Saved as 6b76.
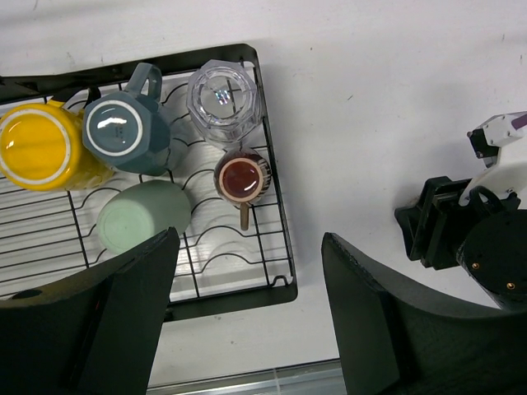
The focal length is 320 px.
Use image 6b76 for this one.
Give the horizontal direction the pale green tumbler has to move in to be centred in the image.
right

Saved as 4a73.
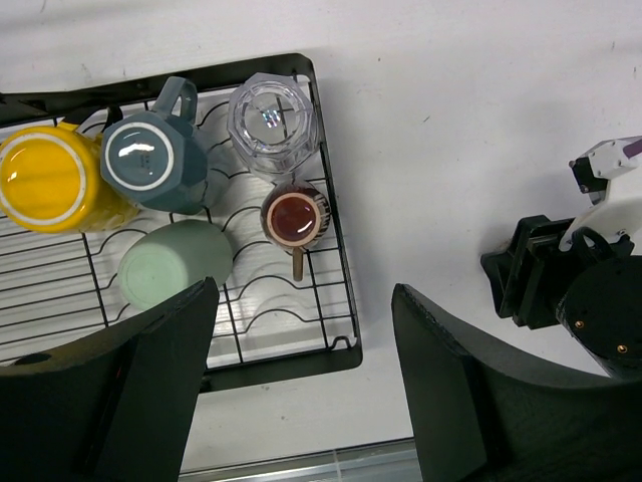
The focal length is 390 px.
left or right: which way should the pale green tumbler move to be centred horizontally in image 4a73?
right

